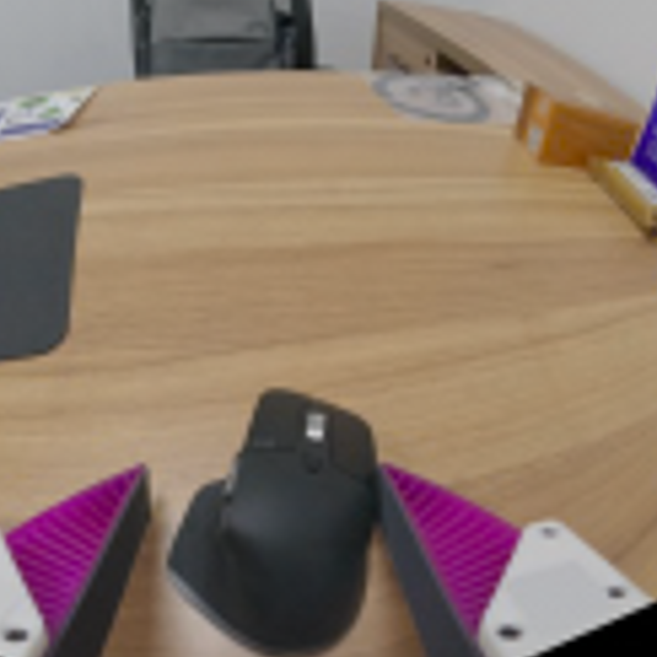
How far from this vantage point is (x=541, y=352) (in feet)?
0.935

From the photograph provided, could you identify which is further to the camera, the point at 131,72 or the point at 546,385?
the point at 131,72

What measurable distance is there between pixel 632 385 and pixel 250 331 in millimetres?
262

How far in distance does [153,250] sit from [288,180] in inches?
5.30

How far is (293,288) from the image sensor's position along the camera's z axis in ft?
0.974

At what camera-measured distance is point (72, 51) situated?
132.8 centimetres

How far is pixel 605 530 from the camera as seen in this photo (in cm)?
20.5

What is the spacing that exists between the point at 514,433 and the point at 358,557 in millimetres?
123

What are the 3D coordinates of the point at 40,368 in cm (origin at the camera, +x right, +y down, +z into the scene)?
(-16.2, 2.5, 23.1)

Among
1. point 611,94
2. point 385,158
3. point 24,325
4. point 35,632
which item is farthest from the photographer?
point 611,94

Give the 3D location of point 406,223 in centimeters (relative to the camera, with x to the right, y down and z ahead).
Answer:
(6.2, -8.1, 35.8)

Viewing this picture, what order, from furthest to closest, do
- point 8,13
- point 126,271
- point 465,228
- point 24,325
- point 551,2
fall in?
point 8,13 → point 551,2 → point 465,228 → point 126,271 → point 24,325

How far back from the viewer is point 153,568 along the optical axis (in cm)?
17.6

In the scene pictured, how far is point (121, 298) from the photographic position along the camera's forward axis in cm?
27.4

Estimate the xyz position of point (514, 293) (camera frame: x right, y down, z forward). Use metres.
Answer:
(0.134, -0.023, 0.320)

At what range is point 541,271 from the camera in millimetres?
340

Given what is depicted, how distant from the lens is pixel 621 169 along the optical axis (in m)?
0.439

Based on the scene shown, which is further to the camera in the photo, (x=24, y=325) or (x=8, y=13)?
(x=8, y=13)

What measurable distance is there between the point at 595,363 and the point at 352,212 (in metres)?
0.214

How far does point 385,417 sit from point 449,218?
0.199m

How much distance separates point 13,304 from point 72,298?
0.141 feet

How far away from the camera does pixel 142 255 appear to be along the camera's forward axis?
302 mm

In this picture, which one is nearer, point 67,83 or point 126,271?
point 126,271
